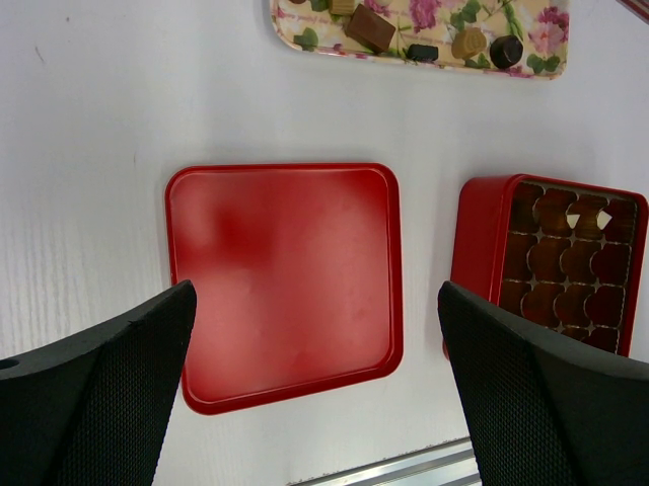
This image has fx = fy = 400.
**Question:** After turning this image 90 degrees to the right, is the glossy rectangular tray at pixel (431, 22) in the top or bottom half?
**Answer:** bottom

**Question:** If you kept only the pixel columns with index below width / 2, would the part of the red box at pixel (560, 275) still be visible?
**Answer:** no

**Question:** Which way should the glossy rectangular tray at pixel (431, 22) be pushed to move it toward the middle of the photo, left or right?
**Answer:** left

